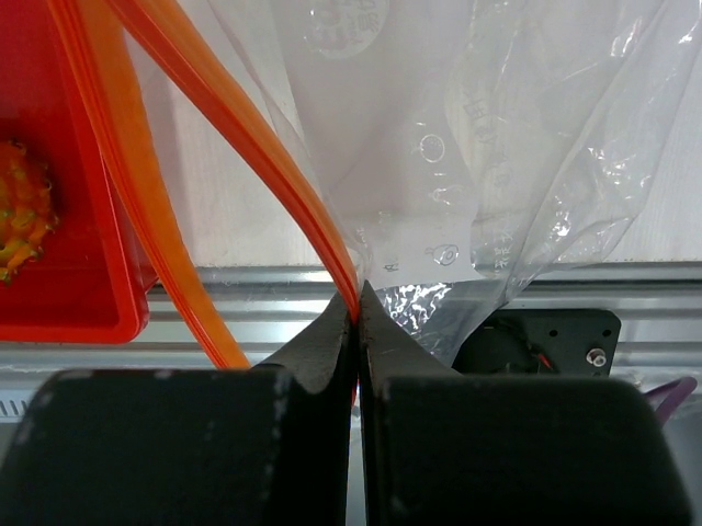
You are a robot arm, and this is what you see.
If I'm looking through this camera, how far away is the surface at column 468, row 436? Answer: 3.1 cm
Give the pixel coordinates of the zip-top bag. Answer: column 528, row 143
